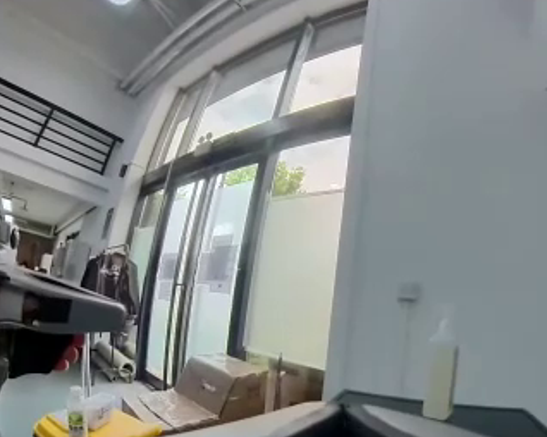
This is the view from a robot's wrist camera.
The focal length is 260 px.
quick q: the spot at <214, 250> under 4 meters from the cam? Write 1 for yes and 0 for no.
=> 1
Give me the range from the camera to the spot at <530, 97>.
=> Approximately 0.92 meters.
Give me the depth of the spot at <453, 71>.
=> Approximately 1.26 meters.
